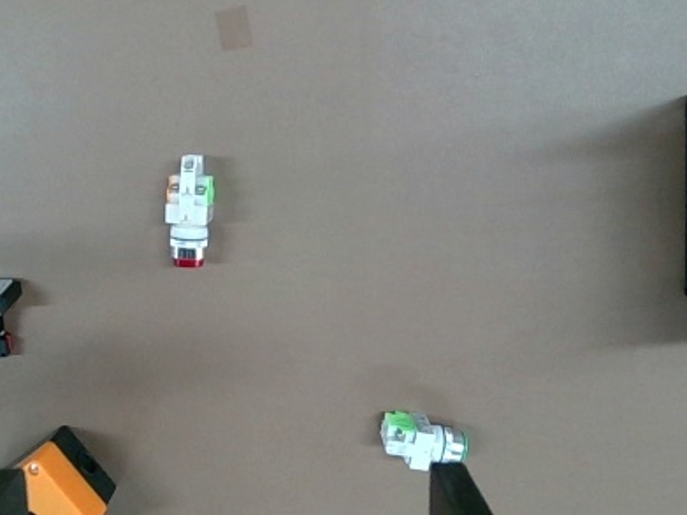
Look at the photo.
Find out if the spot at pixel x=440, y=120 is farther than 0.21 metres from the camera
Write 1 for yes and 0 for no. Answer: 1
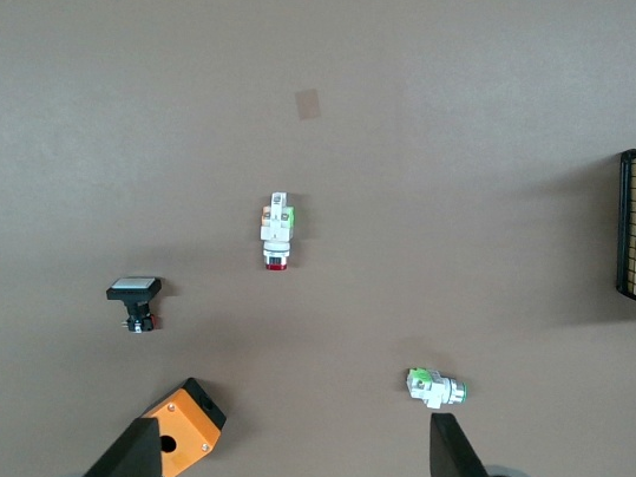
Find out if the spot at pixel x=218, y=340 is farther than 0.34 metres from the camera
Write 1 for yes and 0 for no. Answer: 1
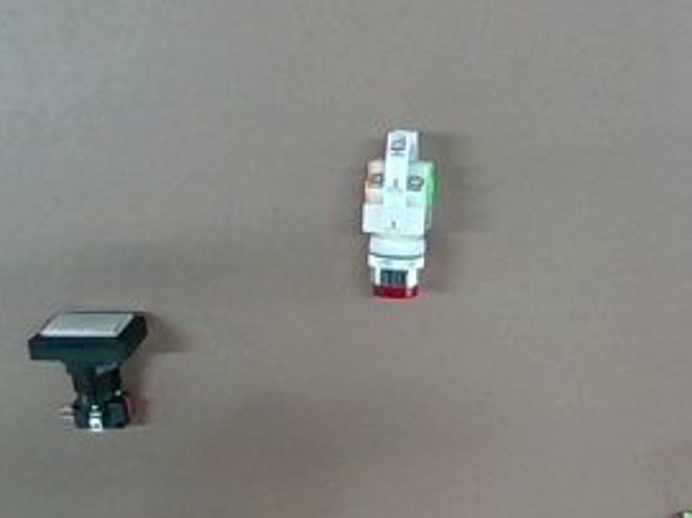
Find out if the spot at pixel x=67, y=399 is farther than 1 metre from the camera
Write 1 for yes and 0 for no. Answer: 0
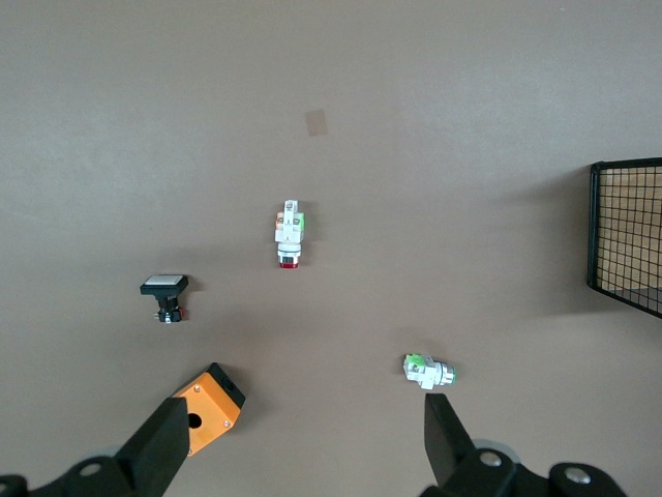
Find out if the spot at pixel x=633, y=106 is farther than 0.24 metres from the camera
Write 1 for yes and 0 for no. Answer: 1
